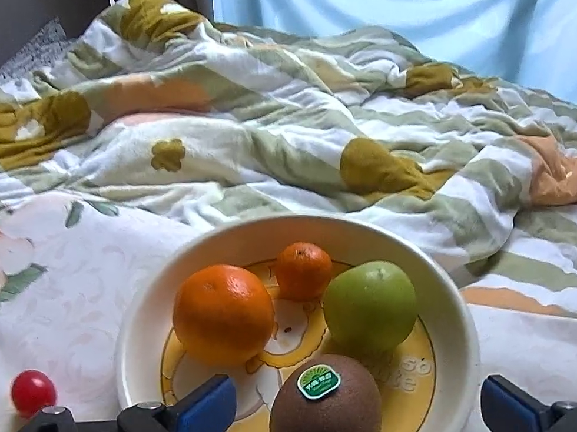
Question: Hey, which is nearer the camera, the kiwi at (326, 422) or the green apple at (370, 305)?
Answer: In the depth comparison of the kiwi at (326, 422) and the green apple at (370, 305), the closer one is the kiwi.

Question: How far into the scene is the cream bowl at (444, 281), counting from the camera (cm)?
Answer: The cream bowl at (444, 281) has a depth from the camera of 25.1 centimeters.

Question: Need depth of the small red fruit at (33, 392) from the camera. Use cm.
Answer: The range from the camera to the small red fruit at (33, 392) is 19.3 centimeters.

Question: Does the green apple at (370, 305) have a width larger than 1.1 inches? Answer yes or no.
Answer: Yes

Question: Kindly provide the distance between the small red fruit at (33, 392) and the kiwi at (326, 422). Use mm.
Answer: The distance of the small red fruit at (33, 392) from the kiwi at (326, 422) is about 170 millimeters.

